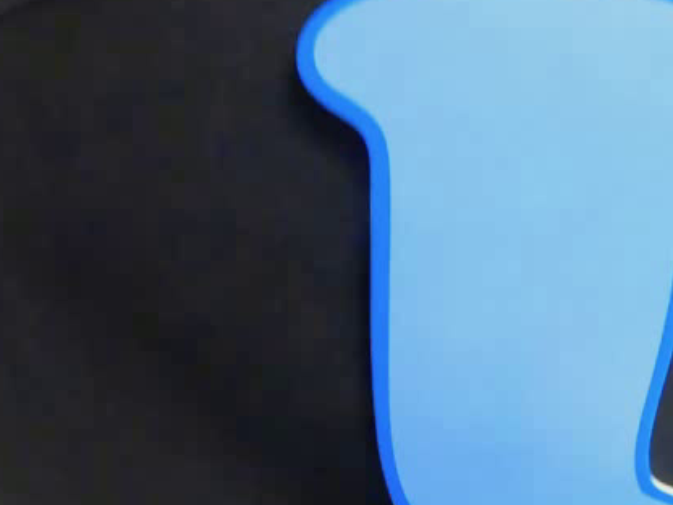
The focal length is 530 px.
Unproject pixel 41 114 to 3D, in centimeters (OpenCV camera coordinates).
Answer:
(-14.9, -8.2, 22.3)

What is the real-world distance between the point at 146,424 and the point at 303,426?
0.09 metres

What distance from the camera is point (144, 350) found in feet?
0.74

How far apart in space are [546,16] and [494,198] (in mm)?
74

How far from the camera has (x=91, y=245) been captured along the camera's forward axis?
0.22m

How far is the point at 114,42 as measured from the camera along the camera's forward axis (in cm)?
20.2

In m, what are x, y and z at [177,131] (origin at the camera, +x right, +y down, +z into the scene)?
(-0.065, -0.056, 0.198)

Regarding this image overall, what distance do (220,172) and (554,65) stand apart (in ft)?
0.42

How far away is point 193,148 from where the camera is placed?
19.7 centimetres

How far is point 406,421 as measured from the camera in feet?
0.63

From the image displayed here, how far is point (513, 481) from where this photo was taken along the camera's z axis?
0.18 meters

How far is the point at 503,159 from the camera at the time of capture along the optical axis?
6.36 inches

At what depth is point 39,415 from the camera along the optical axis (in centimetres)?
26.6

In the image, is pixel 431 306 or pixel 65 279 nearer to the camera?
pixel 431 306

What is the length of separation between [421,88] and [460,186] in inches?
1.59

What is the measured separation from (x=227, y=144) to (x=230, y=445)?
5.92 inches

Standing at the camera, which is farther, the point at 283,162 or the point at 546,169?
the point at 283,162

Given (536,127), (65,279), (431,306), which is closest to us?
(536,127)

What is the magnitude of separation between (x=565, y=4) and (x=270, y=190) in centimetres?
12.8

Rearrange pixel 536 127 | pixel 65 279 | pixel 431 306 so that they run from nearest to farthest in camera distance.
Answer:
pixel 536 127 → pixel 431 306 → pixel 65 279

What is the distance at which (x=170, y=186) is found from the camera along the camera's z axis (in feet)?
0.67

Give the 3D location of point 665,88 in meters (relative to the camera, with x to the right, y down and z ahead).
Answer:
(0.106, -0.067, 0.140)

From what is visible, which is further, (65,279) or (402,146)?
(65,279)
